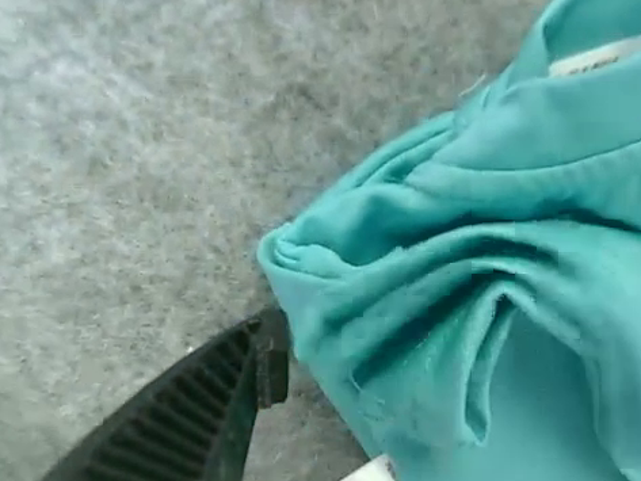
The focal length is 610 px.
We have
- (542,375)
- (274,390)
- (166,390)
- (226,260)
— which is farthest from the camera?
(226,260)

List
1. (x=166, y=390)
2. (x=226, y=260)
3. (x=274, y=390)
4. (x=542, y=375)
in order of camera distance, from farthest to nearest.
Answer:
1. (x=226, y=260)
2. (x=542, y=375)
3. (x=274, y=390)
4. (x=166, y=390)

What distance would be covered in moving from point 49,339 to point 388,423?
0.307 ft

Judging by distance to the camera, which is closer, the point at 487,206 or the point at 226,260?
the point at 487,206

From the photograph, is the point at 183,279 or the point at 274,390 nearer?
the point at 274,390

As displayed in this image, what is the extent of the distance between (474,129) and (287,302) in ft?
0.19

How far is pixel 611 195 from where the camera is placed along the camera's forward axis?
0.12 metres

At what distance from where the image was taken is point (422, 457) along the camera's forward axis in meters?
0.15

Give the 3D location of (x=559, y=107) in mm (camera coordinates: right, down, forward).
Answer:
(44, -25, 112)

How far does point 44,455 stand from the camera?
0.18 m

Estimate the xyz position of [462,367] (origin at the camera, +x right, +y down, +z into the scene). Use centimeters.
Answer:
(3.0, 2.7, 12.9)

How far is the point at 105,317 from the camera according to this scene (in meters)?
0.17

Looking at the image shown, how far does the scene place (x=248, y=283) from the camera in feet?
0.54

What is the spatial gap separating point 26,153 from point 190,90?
0.04 m

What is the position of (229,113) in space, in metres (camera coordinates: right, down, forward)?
(-0.023, -0.032, 0.152)

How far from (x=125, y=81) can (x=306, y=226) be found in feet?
0.19

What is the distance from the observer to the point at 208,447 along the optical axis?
9.2cm

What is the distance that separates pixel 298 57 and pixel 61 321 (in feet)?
0.31

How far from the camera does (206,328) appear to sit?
16.8 cm

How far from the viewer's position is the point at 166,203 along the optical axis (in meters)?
0.16

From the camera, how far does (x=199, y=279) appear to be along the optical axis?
0.16 metres

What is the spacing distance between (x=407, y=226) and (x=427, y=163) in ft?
0.05

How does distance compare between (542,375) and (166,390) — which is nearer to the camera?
(166,390)
